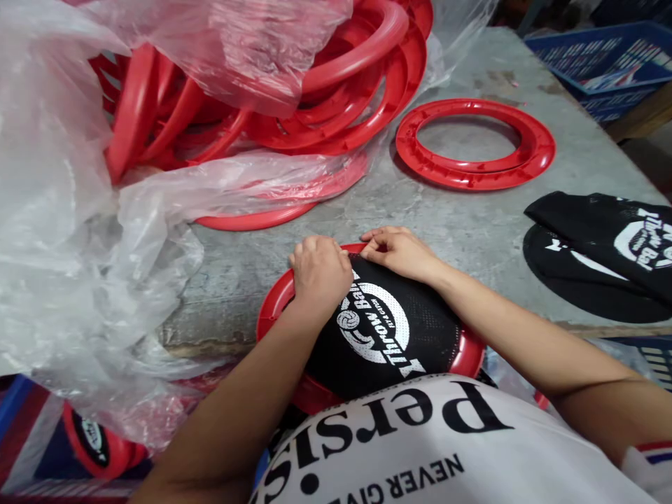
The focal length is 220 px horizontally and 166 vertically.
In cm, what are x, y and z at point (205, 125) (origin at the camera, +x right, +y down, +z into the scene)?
(-29.6, -38.2, 53.1)

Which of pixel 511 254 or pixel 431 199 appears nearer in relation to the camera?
pixel 511 254

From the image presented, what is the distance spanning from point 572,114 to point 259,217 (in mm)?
737

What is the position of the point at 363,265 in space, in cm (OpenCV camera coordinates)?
(4.2, 2.7, 32.7)

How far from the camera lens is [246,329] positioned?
1.079ft

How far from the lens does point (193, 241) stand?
0.393 m

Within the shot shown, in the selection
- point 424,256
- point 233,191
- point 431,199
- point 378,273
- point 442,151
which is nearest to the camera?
point 424,256

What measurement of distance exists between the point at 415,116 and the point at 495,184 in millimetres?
255

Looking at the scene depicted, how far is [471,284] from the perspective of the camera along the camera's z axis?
9.56 inches

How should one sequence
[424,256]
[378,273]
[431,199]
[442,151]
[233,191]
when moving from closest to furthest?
[424,256] < [378,273] < [233,191] < [431,199] < [442,151]

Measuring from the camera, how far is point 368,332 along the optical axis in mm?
284

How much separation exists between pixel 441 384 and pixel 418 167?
431mm

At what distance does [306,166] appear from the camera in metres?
0.369

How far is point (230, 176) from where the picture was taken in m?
0.319

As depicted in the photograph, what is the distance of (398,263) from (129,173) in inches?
19.68

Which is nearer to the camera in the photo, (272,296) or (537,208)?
(272,296)

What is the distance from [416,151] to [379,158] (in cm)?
7.5

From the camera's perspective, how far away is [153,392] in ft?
1.066

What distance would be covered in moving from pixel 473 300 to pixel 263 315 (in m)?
0.273

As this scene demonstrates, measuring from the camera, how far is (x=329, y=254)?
279 mm

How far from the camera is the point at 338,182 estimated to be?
0.389m

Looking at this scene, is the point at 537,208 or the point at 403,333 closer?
the point at 403,333

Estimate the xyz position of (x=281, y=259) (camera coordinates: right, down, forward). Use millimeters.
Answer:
(-87, 18, 371)
